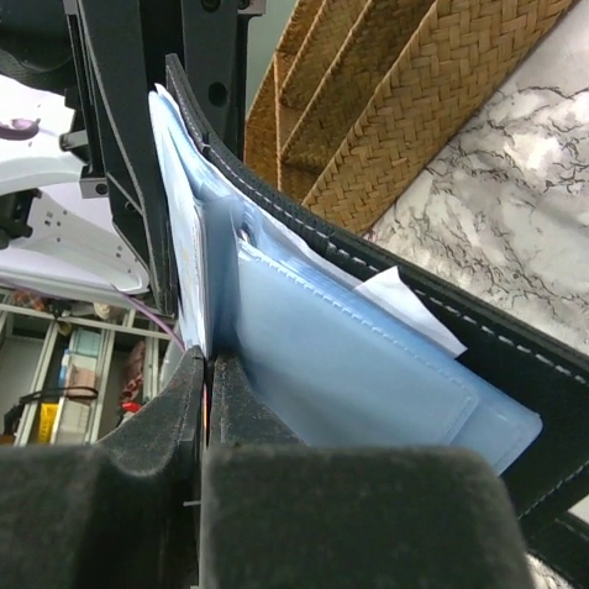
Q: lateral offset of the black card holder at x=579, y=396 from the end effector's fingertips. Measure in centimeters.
Right 6.2 cm.
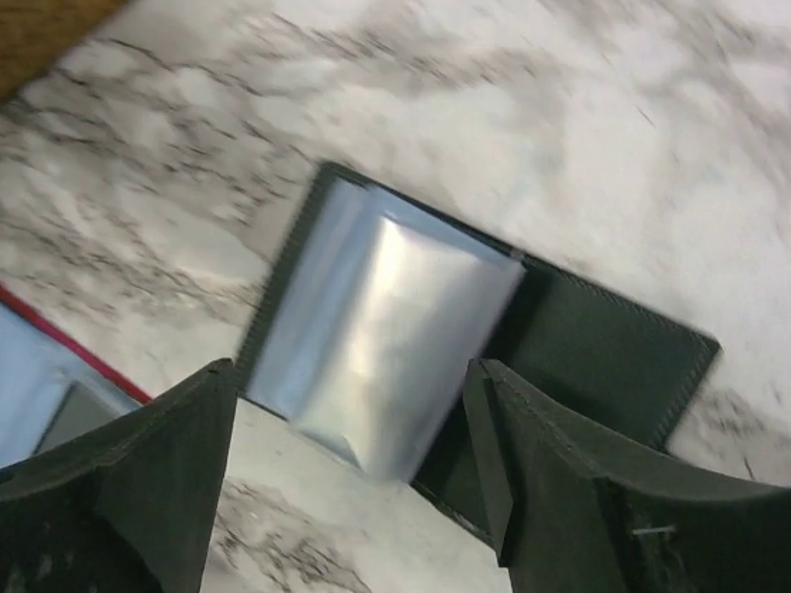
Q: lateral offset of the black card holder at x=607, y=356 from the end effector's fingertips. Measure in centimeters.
Right 9.2 cm.
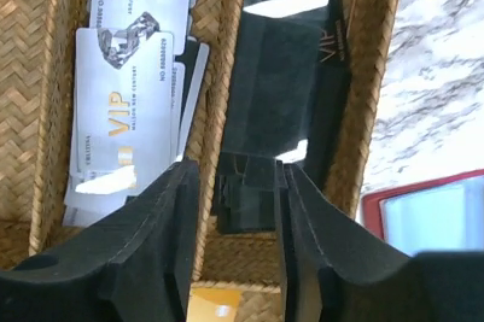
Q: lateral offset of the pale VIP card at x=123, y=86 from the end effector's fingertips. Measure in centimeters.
Left 7.1 cm.
